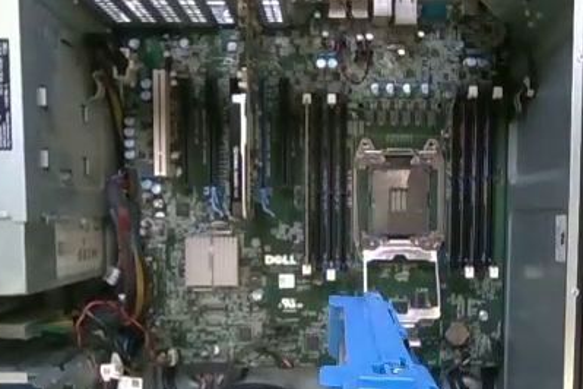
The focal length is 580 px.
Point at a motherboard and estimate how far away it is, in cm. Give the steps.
Location: (320, 160)
Edge pixels: (138, 190), (502, 184)
Span in the image = √((502 − 138)² + (190 − 184)²) = 364 px
Actual span ≈ 30.8 cm
Distance from the camera = focal length × actual span ÷ span in the image = 580 × 30.8 ÷ 364 = 49.1 cm
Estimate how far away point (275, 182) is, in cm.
49.1
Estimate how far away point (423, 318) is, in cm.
49.3
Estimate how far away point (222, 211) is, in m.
0.492
